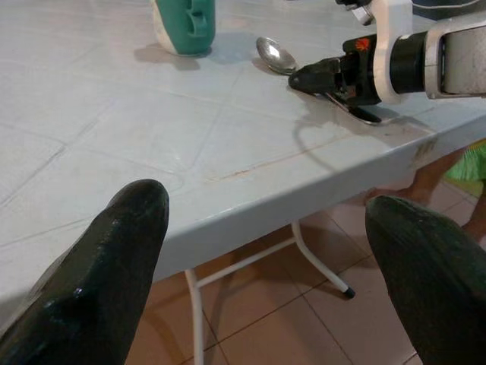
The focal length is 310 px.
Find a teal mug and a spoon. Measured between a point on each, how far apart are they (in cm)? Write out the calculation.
Teal mug: pixel (184, 23), depth ≈ 34.9 cm
Spoon: pixel (276, 56), depth ≈ 35.8 cm
Gap across the image ≈ 11.0 cm
Depth gap = 35.8 - 34.9 = 0.9 cm
Straight-line distance = √(gap across the image² + depth gap²) = √(11.0² + 0.9²) = 11.0 cm
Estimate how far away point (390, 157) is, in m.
0.254
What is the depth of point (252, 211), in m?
0.205
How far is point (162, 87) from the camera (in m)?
0.325
